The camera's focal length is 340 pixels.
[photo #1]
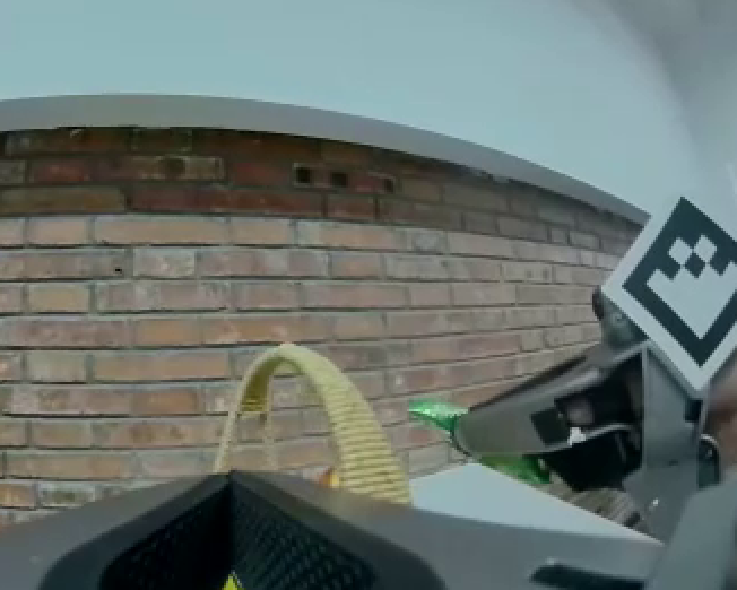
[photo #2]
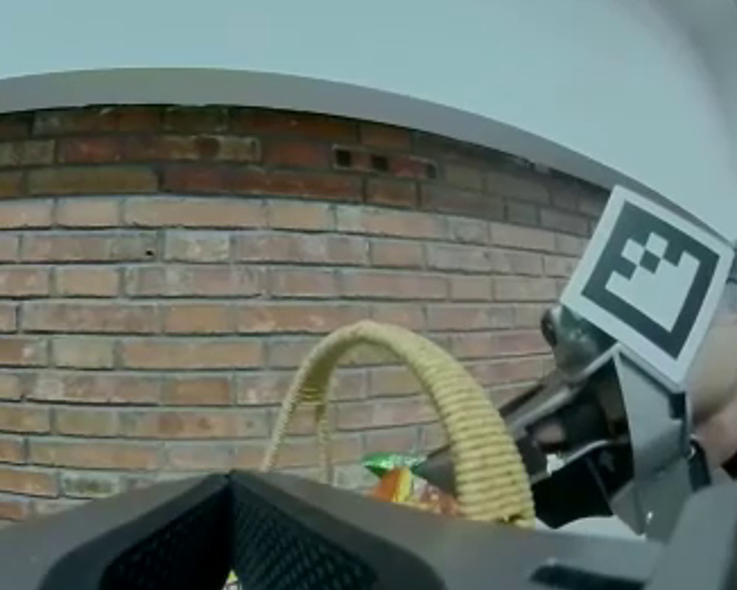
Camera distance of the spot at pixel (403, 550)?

About 64 mm from the camera.

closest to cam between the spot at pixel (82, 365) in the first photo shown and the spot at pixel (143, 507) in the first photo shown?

The nearer one is the spot at pixel (143, 507) in the first photo shown.

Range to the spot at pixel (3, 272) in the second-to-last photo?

Maybe 337 mm.

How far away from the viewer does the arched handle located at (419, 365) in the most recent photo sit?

Its depth is about 115 mm.

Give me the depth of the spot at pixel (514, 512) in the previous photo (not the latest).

Around 602 mm.

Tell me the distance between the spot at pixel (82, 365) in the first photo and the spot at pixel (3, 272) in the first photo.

Looks like 216 mm.

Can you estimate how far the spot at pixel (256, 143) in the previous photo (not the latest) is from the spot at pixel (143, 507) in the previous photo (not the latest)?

They're about 650 mm apart.

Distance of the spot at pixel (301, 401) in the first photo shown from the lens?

608 mm, roughly.

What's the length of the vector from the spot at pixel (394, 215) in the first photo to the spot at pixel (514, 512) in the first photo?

They're about 616 mm apart.

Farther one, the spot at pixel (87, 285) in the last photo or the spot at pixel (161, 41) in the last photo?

The spot at pixel (87, 285) in the last photo, I'd say.

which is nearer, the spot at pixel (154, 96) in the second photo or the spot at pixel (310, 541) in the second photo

The spot at pixel (310, 541) in the second photo, by the look of it.

